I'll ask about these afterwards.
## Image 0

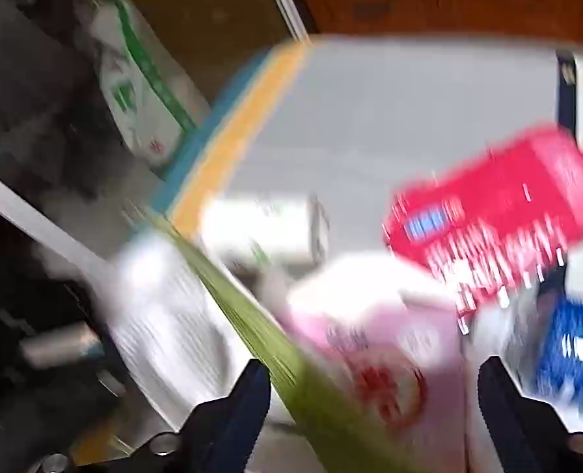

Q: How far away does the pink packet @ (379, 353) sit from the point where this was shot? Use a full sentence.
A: The scene depth at the pink packet @ (379, 353) is 19.0 cm.
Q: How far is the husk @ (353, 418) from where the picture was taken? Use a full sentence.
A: The husk @ (353, 418) appears at a camera distance of 16.2 cm.
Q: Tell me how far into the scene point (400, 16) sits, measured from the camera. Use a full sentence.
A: Seen from the camera, point (400, 16) lies at a depth of 102.7 cm.
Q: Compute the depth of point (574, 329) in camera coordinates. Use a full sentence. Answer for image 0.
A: From the lens, point (574, 329) is about 15.5 cm away.
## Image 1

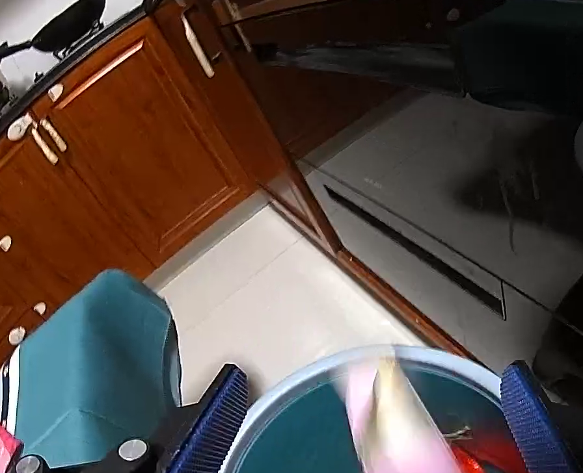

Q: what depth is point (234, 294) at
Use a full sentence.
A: From the lens, point (234, 294) is about 108.8 cm away.
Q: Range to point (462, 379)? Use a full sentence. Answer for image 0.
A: The depth of point (462, 379) is 17.3 cm.
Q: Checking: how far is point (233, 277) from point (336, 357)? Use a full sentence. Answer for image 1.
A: Point (336, 357) lies at a distance from point (233, 277) of about 89.2 cm.
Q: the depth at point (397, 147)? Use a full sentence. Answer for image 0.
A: From the lens, point (397, 147) is about 33.8 cm away.
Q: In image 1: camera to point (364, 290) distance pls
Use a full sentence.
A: Measured from the camera, point (364, 290) is 88.3 cm away.
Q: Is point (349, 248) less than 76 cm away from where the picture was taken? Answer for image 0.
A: Yes.
